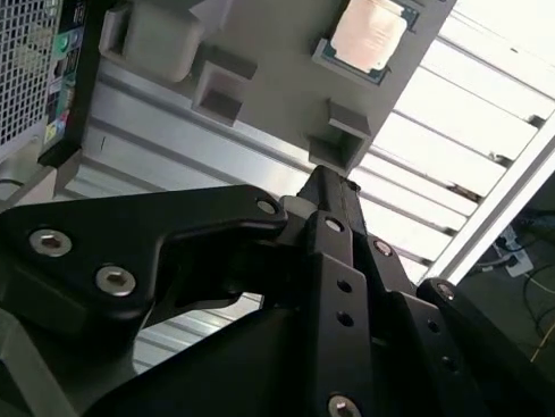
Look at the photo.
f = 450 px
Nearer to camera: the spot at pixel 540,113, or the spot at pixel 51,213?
the spot at pixel 51,213
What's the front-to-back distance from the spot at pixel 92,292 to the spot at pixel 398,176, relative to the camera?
~316 millimetres
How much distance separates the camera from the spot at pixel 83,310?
~67 millimetres
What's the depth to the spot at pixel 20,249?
~70 millimetres
